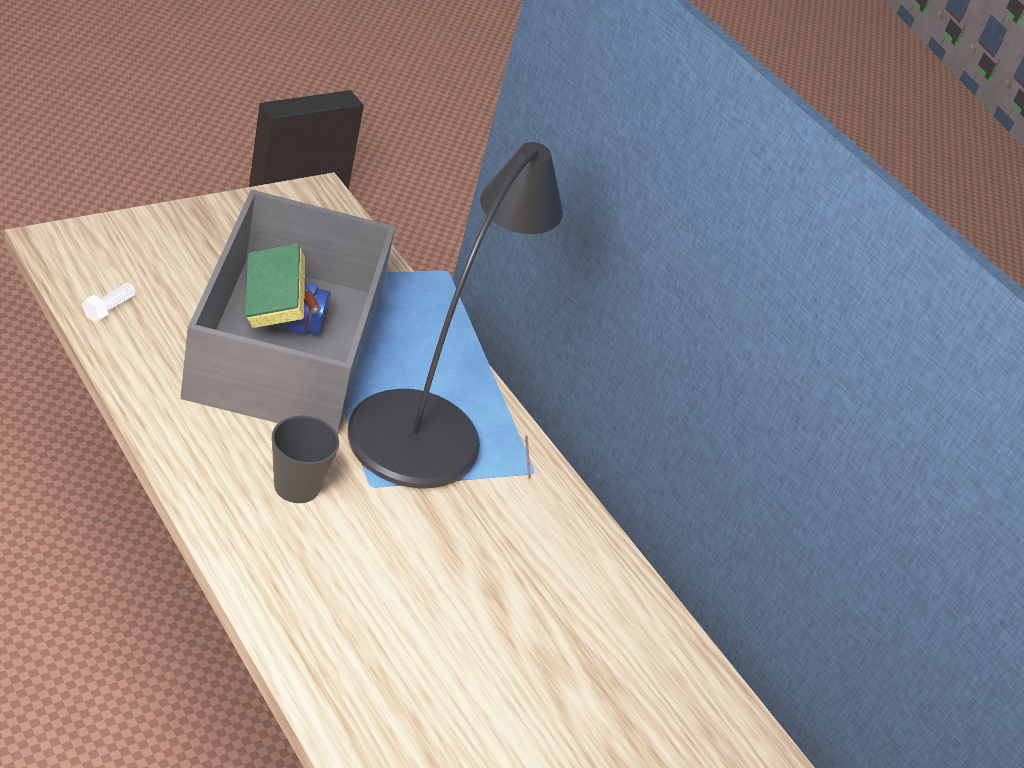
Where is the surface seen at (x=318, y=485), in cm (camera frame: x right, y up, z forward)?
(-22.9, -12.0, 175.8)

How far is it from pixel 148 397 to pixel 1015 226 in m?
3.104

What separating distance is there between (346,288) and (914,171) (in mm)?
2729

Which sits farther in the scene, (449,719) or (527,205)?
(527,205)

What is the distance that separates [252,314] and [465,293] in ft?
2.552

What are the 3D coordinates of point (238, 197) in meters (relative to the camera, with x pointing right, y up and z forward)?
(-0.401, 0.274, 2.179)

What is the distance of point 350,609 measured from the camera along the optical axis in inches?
65.81

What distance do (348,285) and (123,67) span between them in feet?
6.706

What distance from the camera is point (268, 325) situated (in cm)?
196.7

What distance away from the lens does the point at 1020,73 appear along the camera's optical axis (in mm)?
4607

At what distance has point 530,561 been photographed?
1785 millimetres

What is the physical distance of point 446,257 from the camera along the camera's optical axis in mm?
3557

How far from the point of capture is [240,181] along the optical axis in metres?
3.595

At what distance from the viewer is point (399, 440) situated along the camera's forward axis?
1858 millimetres

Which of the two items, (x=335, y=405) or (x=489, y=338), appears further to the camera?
(x=489, y=338)

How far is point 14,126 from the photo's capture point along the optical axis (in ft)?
11.664
